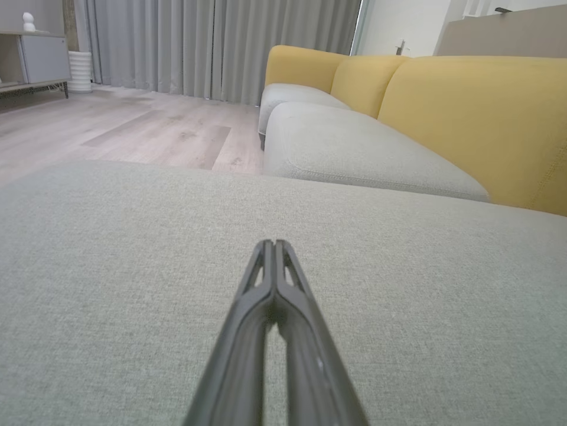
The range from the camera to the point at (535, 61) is 0.78 m.
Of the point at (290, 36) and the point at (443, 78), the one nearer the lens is the point at (443, 78).
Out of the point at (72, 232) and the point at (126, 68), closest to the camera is the point at (72, 232).
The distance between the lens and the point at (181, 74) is 3.36 m.
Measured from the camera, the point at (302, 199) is 0.39 m away.
